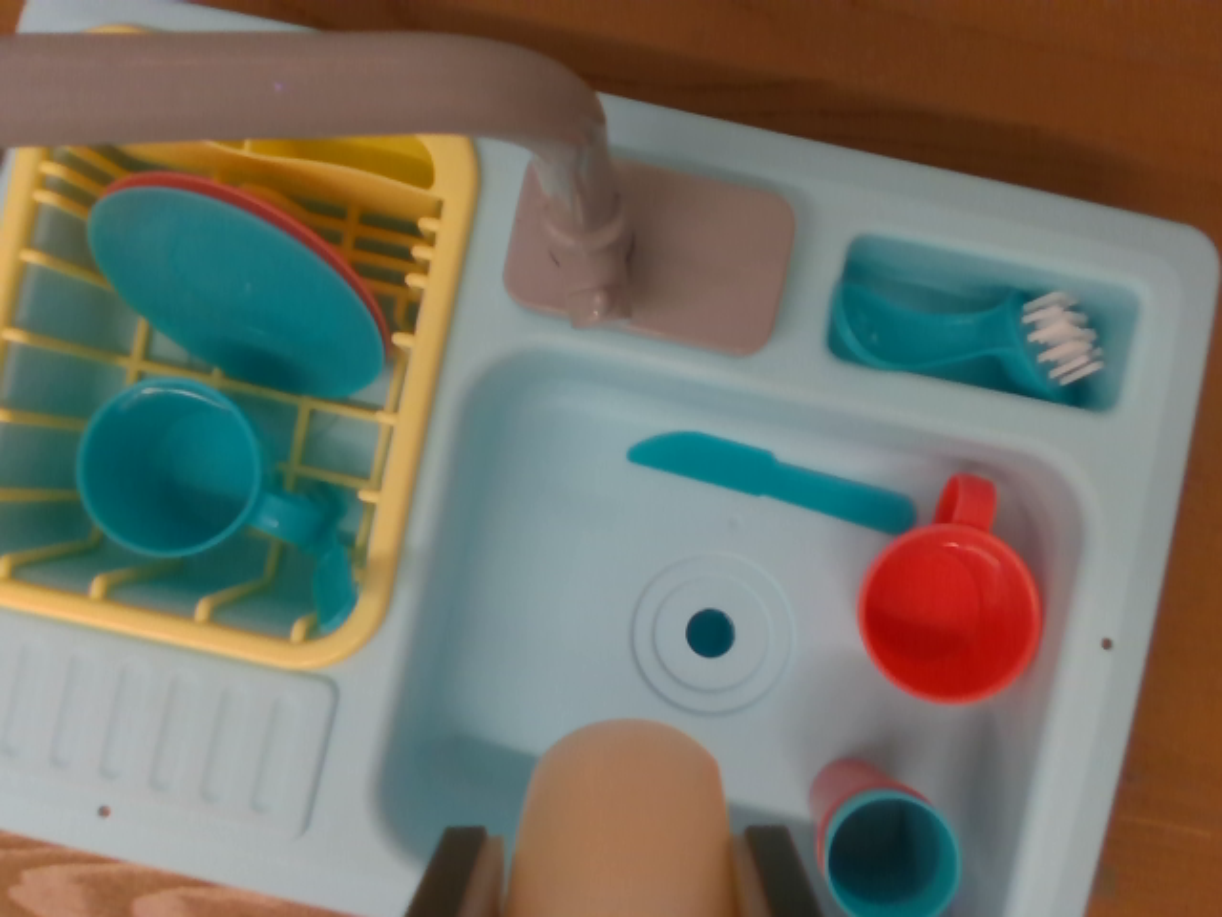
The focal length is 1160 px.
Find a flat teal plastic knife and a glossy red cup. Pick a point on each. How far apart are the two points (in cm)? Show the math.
Flat teal plastic knife: at (768, 480), depth ≈ 42.8 cm
Glossy red cup: at (949, 612), depth ≈ 42.3 cm
Gap across the image ≈ 8.0 cm
Depth gap = 42.8 - 42.3 = 0.5 cm
Straight-line distance = √(gap across the image² + depth gap²) = √(8.0² + 0.5²) = 8.0 cm
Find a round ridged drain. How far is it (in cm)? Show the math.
Position in the image: (709, 633)
Edge pixels: (632, 634), (791, 634)
Size in the image = 791 - 632 = 159 px
True size ≈ 5.8 cm
Distance = focal length · true size / size in the image = 1160 · 5.8 / 159 = 42.3 cm
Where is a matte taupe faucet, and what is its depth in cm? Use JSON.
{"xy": [554, 153], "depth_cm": 24.2}
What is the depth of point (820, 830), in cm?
38.6
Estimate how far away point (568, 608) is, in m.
0.43
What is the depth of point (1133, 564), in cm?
36.8
